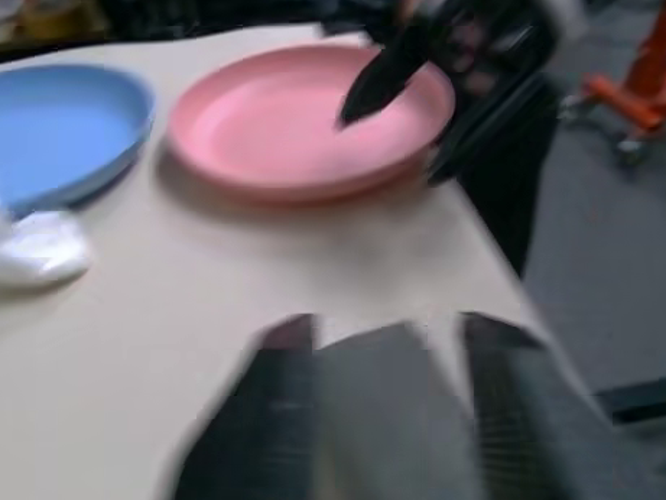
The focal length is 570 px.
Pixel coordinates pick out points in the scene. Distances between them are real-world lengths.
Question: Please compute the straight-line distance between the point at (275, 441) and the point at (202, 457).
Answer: 8 mm

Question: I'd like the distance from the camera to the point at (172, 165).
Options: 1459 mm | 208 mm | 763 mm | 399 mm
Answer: 399 mm

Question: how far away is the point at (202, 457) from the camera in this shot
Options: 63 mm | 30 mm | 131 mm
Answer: 63 mm

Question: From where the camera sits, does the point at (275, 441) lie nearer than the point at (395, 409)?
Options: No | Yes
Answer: Yes

